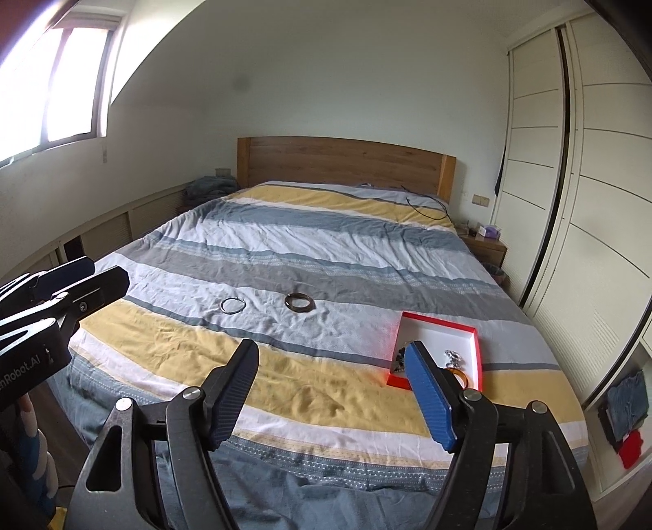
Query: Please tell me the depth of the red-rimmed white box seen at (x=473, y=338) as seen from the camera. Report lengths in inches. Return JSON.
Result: {"result_in": 21.7}
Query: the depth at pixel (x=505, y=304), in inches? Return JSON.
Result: {"result_in": 28.4}
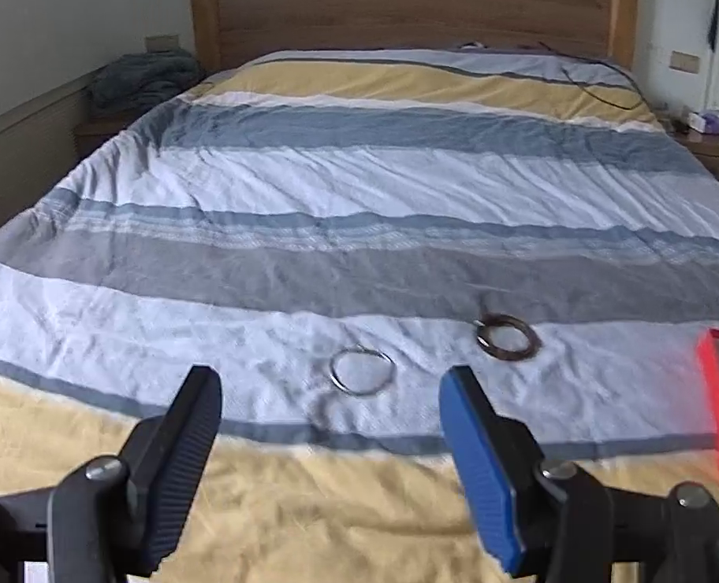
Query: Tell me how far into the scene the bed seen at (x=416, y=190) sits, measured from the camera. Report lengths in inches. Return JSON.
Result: {"result_in": 34.8}
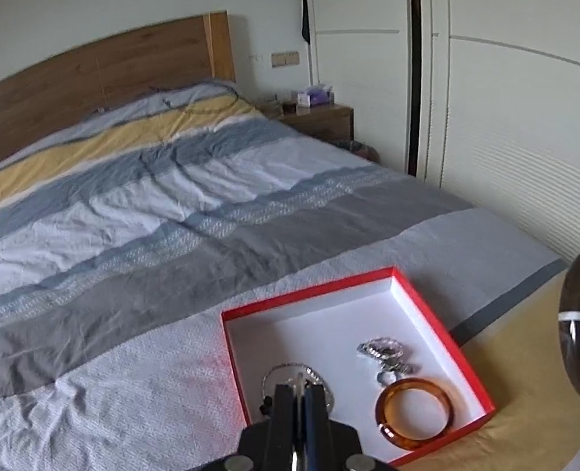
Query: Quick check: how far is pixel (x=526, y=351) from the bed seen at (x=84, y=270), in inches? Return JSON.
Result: {"result_in": 25.5}
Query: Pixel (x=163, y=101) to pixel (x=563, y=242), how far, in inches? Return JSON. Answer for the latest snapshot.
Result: {"result_in": 63.1}
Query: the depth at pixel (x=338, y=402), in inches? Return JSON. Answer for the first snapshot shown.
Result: {"result_in": 16.4}
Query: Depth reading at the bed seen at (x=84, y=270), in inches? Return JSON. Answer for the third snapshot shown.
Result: {"result_in": 20.9}
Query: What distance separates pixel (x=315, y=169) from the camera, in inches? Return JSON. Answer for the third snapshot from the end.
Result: {"result_in": 75.6}
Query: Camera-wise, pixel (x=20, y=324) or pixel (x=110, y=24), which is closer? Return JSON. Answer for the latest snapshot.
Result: {"result": "pixel (x=20, y=324)"}
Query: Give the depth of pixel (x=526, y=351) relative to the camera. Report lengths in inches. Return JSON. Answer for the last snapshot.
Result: {"result_in": 12.3}
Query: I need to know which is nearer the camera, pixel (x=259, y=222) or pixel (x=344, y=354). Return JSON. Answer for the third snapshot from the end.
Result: {"result": "pixel (x=344, y=354)"}
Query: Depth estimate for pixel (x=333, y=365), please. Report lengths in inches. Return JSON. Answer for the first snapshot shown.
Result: {"result_in": 19.5}
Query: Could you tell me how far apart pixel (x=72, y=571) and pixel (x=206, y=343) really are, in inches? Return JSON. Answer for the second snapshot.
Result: {"result_in": 20.3}
